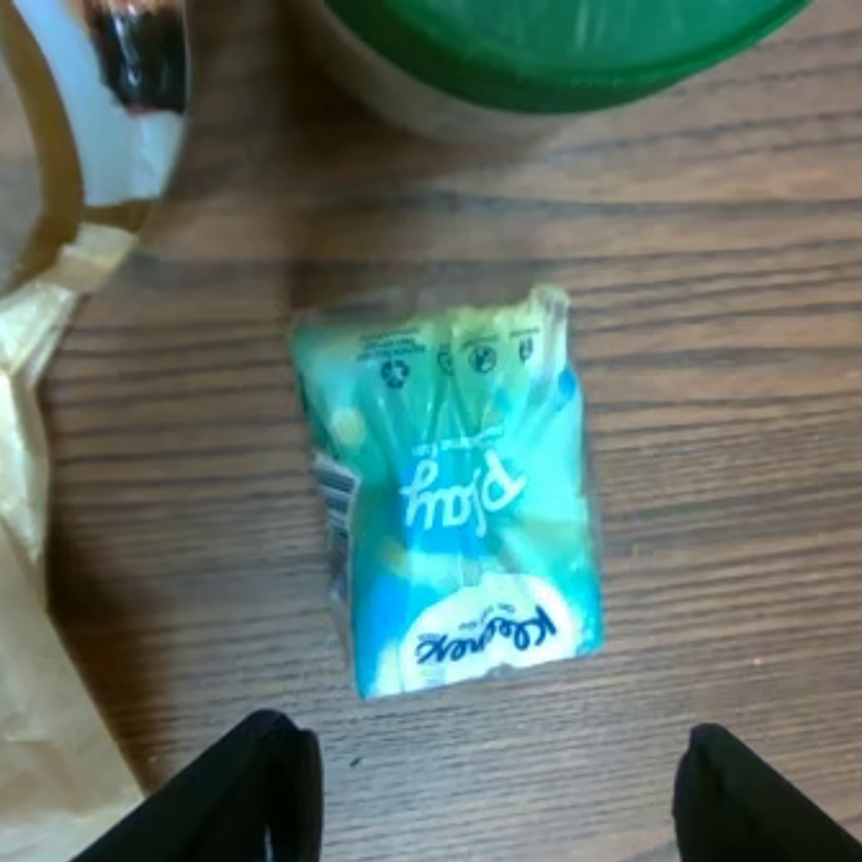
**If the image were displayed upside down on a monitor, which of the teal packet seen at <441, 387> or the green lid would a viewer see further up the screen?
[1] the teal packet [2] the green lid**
[1] the teal packet

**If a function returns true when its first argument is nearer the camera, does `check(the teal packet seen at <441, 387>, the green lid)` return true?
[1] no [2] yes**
[1] no

